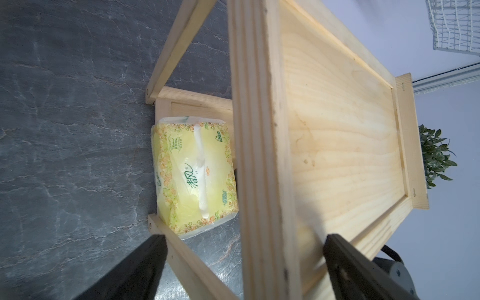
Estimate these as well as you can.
### lateral delta fingertips to the yellow-green tissue pack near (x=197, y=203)
5.4cm left.

